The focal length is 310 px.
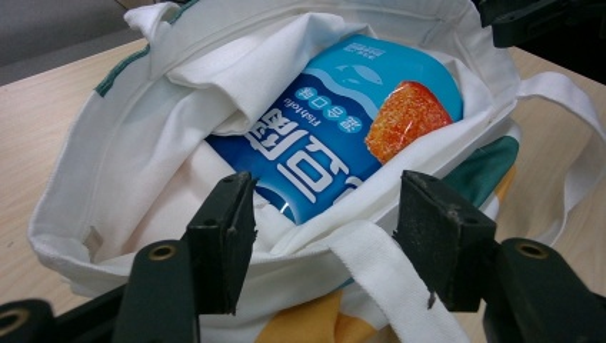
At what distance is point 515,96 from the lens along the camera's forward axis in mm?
217

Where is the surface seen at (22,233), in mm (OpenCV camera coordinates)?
(-212, 47, 232)

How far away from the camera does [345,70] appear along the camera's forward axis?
0.851 ft

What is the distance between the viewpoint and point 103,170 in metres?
0.160

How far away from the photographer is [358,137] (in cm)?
22.0

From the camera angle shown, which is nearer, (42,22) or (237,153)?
(237,153)

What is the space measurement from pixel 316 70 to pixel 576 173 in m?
0.233

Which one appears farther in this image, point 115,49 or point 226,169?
point 115,49

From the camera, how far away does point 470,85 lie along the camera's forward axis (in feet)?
0.856

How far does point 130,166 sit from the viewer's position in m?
0.175

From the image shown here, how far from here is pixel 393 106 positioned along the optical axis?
0.767ft

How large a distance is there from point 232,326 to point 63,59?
204.5cm

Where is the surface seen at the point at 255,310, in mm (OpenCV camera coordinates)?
(-22, 64, 143)

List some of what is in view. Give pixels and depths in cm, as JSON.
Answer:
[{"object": "strap", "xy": [389, 282], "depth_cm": 12.2}, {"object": "white tote bag", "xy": [115, 179], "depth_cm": 16.7}, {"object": "blue snack packet", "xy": [358, 115], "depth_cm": 22.9}]

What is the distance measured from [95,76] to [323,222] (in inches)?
13.52

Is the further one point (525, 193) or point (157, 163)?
point (525, 193)

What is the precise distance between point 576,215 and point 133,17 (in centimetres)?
40.3

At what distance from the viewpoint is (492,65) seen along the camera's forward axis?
25.9 centimetres
